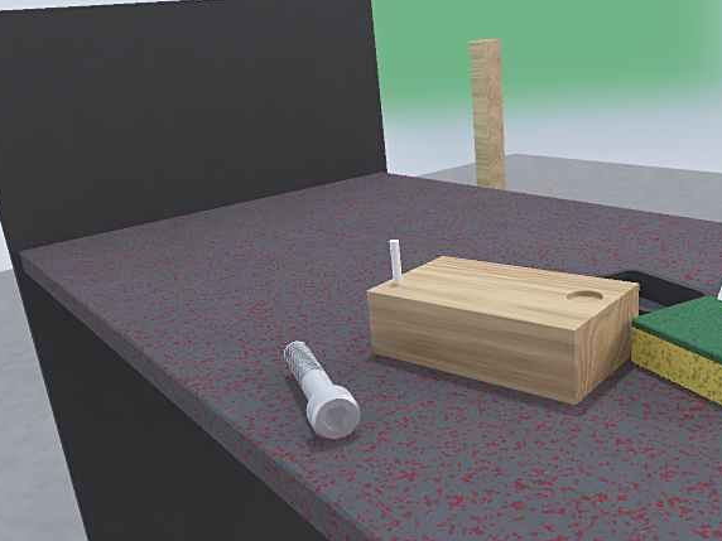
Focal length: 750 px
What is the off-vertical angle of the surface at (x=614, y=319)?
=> 0°
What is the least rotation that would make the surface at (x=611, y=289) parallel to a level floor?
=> 0°
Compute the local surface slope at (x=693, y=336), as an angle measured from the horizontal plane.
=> 1°
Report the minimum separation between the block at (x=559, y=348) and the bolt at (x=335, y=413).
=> 2 in
